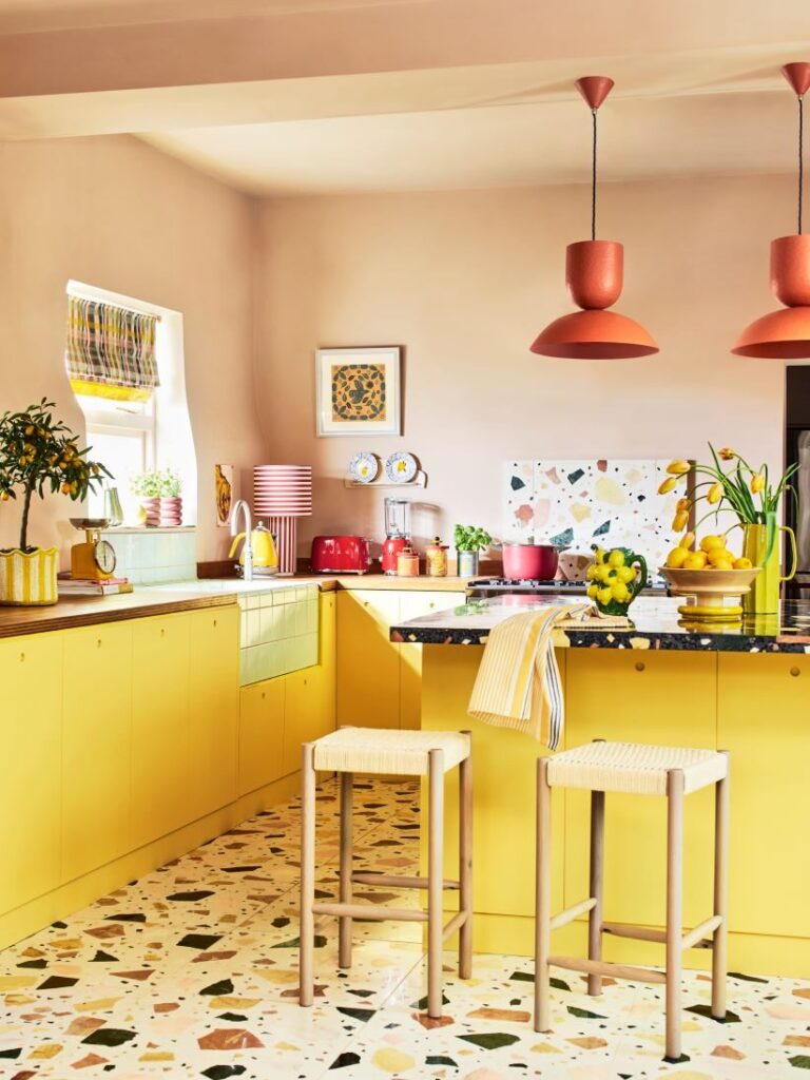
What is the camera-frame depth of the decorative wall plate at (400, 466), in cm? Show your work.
Edge pixels: (384, 467), (421, 467)
True size across the line of sight ≈ 19.5 cm
Apparent size = 421 − 384 = 37 px
Focal length ≈ 1300 px
Distance from the camera = focal length × true size / apparent size = 1300 × 19.5 / 37 = 685.1 cm
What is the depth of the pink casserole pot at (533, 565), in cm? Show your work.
Edge pixels: (502, 562), (558, 562)
True size across the line of sight ≈ 27.6 cm
Apparent size = 558 − 502 = 56 px
Distance from the camera = focal length × true size / apparent size = 1300 × 27.6 / 56 = 640.7 cm
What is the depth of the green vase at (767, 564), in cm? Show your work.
Edge pixels: (770, 514), (770, 615)
True size across the line of sight ≈ 30.3 cm
Apparent size = 615 − 514 = 101 px
Distance from the camera = focal length × true size / apparent size = 1300 × 30.3 / 101 = 390.0 cm
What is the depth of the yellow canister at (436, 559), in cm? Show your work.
Edge pixels: (436, 537), (437, 577)
True size across the line of sight ≈ 20.5 cm
Apparent size = √((437 − 436)² + (577 − 537)²) = 40 px
Distance from the camera = focal length × true size / apparent size = 1300 × 20.5 / 40 = 666.2 cm
